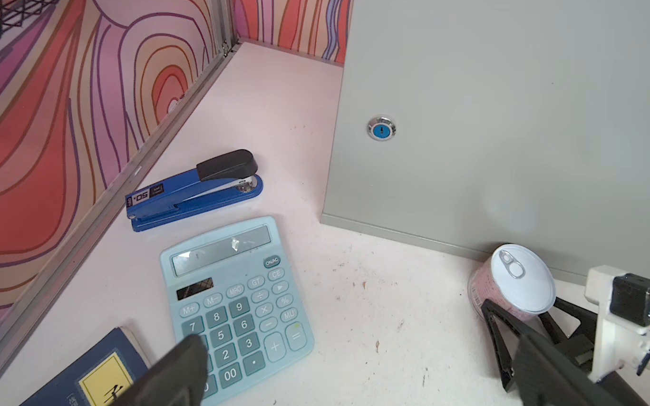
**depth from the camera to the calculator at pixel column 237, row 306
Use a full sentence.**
Seen from the camera, the calculator at pixel column 237, row 306 lies at a depth of 34.4 cm.

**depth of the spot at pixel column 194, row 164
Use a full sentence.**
Seen from the camera, the spot at pixel column 194, row 164 lies at a depth of 46.4 cm.

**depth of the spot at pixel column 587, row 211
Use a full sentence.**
Seen from the camera, the spot at pixel column 587, row 211 lies at a depth of 30.6 cm.

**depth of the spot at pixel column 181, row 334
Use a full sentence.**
Seen from the camera, the spot at pixel column 181, row 334 lies at a depth of 32.9 cm.

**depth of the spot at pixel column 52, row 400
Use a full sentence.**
Seen from the camera, the spot at pixel column 52, row 400 lies at a depth of 30.5 cm.

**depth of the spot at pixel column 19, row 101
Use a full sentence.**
Seen from the camera, the spot at pixel column 19, row 101 lies at a depth of 34.2 cm.

